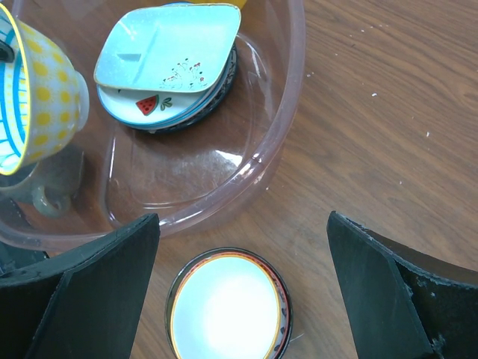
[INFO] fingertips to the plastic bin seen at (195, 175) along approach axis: 19.1 centimetres
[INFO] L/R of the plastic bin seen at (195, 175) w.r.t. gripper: left
